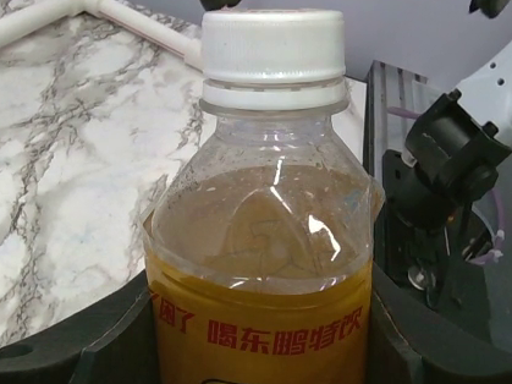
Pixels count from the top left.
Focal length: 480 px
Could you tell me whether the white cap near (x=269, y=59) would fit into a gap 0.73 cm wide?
no
